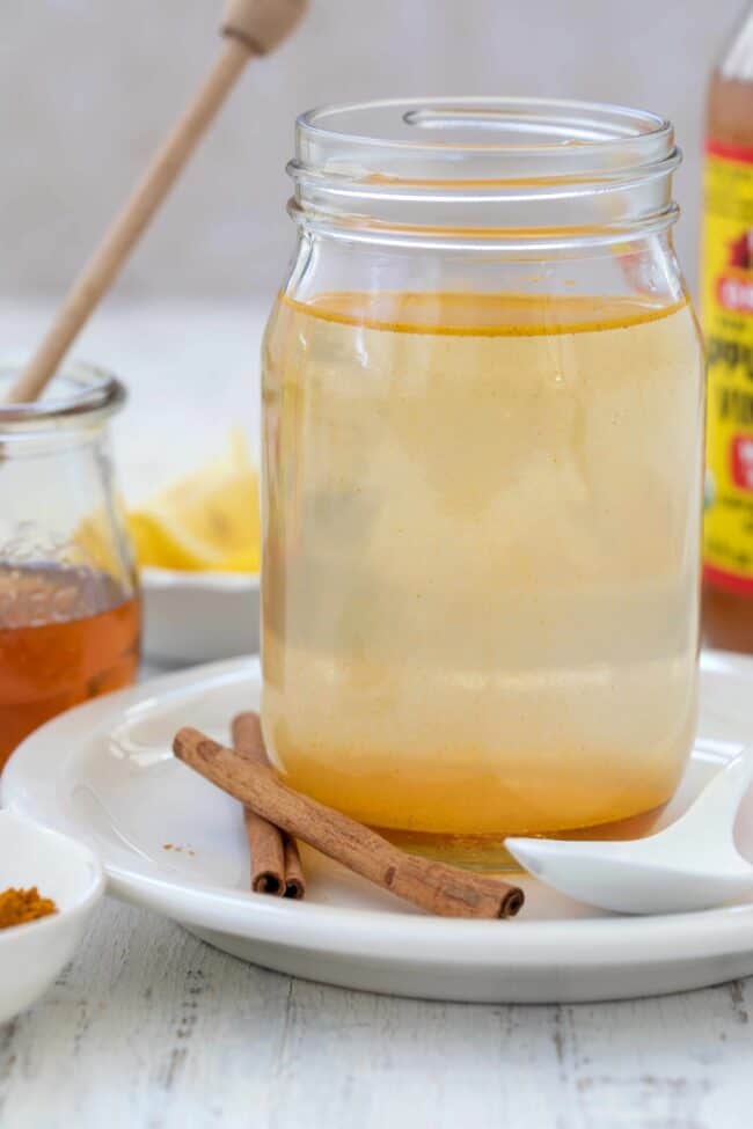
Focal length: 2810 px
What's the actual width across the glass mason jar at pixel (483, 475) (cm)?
7.5 cm.
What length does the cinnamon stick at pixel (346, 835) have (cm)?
6.6 cm.
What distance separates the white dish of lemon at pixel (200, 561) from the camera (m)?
0.662 m.
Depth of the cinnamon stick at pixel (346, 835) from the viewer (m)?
0.487 m.
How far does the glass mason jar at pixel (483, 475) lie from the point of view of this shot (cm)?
48.2 cm.
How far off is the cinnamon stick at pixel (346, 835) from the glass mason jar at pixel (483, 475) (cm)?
6.7 cm.
